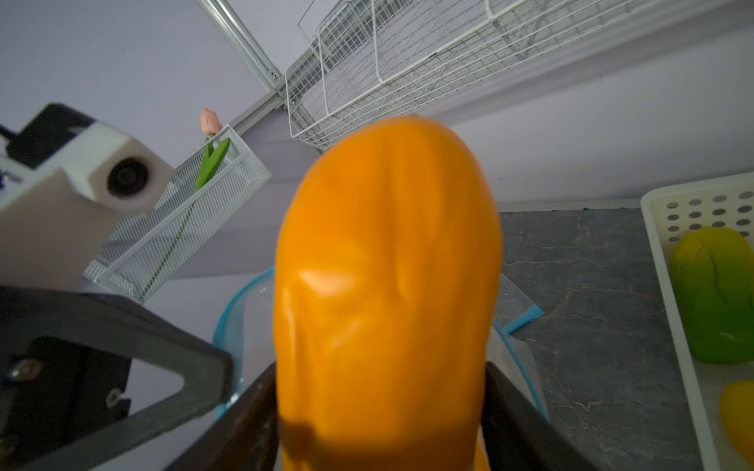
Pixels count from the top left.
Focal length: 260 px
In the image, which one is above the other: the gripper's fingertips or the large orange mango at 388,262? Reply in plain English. The large orange mango at 388,262 appears above the gripper's fingertips in the image.
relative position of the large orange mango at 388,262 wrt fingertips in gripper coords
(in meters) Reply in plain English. The fingertips need to go 0.002 meters right, 0.052 meters up and 0.007 meters back.
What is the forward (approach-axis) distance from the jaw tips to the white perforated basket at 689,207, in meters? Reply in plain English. Around 0.182 meters to go.
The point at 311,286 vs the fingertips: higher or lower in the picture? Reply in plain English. In the picture, the point at 311,286 appears higher than the fingertips.
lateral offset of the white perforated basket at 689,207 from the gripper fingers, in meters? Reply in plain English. Looks like 0.306 meters right.
